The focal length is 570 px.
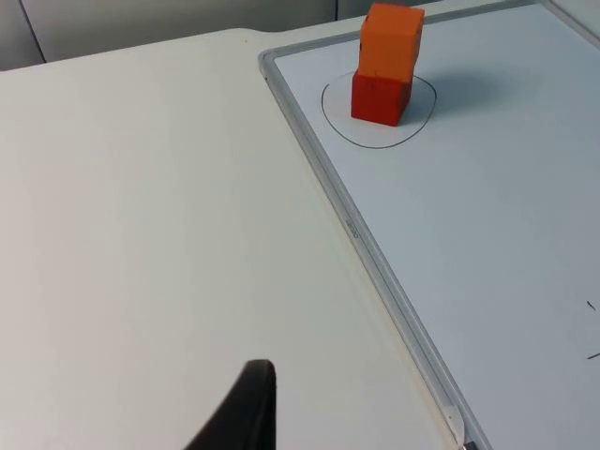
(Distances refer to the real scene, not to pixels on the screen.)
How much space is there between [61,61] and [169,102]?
0.546ft

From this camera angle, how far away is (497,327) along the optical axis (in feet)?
1.45

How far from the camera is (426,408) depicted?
0.40m

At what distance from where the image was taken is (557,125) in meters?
0.59

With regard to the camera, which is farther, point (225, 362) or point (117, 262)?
point (117, 262)

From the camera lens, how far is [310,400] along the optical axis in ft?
1.34

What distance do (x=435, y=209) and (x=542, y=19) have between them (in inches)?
14.60

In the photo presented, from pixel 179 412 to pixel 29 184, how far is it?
0.29 m

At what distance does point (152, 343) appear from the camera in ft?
1.46

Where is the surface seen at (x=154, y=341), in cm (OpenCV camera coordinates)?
(-11.5, 8.2, 44.5)

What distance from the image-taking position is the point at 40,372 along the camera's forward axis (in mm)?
430

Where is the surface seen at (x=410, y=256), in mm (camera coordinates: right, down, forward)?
(90, 18, 487)

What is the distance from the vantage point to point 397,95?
0.56 metres

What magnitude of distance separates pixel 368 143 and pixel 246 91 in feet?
0.54

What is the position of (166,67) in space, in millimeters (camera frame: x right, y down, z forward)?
(-163, -201, 690)

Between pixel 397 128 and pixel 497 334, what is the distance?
0.25 m

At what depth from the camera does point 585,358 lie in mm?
422

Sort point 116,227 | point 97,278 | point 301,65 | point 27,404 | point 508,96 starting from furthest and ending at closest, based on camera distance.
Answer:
point 301,65, point 508,96, point 116,227, point 97,278, point 27,404

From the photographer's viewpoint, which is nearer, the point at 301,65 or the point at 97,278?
the point at 97,278

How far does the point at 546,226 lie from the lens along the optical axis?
0.50 meters

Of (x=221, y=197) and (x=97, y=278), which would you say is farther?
(x=221, y=197)

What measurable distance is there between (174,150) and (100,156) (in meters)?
0.07

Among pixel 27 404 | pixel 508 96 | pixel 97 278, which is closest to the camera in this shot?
pixel 27 404
